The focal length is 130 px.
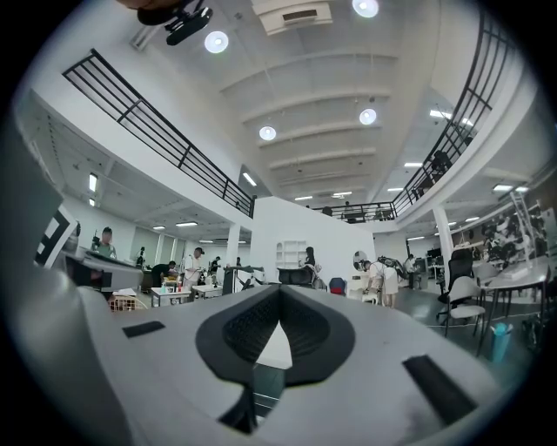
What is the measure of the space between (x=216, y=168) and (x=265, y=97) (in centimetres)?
314.6

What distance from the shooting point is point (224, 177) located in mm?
3926

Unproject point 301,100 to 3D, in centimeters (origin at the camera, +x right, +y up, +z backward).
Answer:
(79.9, 412.6, -364.1)

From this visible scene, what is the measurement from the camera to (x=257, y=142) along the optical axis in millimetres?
5730

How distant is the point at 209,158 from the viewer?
355.0 centimetres

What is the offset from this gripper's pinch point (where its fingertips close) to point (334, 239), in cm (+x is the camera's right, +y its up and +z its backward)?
(177.0, -61.6, -380.6)

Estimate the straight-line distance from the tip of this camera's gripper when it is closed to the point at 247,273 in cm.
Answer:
343.4

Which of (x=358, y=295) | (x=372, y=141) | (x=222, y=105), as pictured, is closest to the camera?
(x=358, y=295)

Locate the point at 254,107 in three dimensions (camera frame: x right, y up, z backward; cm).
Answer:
(-91.3, 415.7, -401.4)

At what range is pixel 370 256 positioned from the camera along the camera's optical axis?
11.251ft

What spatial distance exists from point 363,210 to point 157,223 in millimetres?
10255

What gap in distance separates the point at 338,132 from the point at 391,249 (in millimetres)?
5835

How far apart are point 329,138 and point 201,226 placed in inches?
277.90

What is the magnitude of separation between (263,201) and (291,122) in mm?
3537

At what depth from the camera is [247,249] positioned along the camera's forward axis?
7612mm

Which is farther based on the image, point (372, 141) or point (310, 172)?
point (310, 172)

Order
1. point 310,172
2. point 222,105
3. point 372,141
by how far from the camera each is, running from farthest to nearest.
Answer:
1. point 310,172
2. point 372,141
3. point 222,105

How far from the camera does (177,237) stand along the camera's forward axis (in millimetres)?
7256

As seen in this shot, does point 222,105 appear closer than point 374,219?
Yes

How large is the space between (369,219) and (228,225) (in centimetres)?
634.0

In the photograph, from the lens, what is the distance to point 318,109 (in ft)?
13.291

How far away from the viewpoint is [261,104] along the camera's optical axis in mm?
3929

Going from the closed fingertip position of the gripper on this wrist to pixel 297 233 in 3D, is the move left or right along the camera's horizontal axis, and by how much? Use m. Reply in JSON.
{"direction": "right", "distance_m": 0.622}

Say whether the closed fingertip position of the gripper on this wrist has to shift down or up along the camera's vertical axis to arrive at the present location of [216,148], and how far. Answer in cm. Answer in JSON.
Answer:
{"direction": "up", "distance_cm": 232.2}

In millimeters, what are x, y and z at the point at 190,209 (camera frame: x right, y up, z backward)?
(-2862, 273, -3745)

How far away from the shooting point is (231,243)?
3975 millimetres
